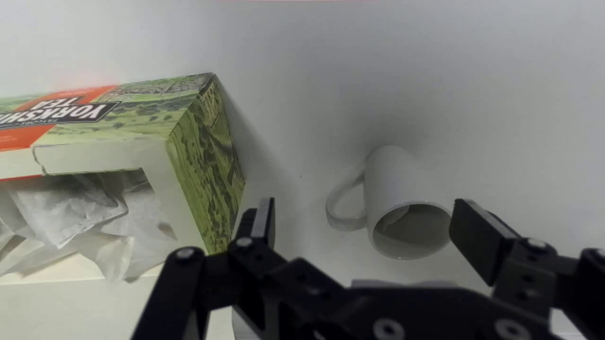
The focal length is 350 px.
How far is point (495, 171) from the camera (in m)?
0.367
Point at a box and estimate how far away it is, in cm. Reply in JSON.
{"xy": [148, 125], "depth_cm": 22.7}
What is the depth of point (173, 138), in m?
0.215
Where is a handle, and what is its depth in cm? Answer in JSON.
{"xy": [343, 223], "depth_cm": 28.8}
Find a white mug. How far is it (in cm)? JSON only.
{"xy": [406, 215], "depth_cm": 31.7}
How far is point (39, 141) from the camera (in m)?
0.221
